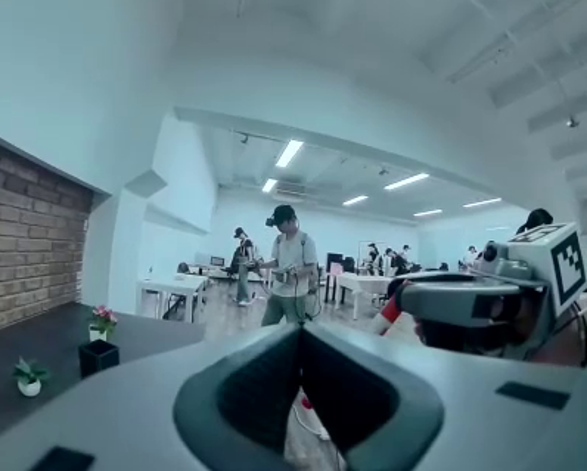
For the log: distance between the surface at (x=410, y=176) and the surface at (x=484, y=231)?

roughly 2.14 m

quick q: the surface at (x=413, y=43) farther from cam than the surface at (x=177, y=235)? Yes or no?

no

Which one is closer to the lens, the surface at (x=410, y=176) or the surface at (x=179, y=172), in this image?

the surface at (x=179, y=172)

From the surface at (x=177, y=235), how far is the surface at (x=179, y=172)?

roughly 1.25 m

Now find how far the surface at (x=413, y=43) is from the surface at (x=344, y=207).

roughly 3.52 m

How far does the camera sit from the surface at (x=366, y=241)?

roughly 4.97 m

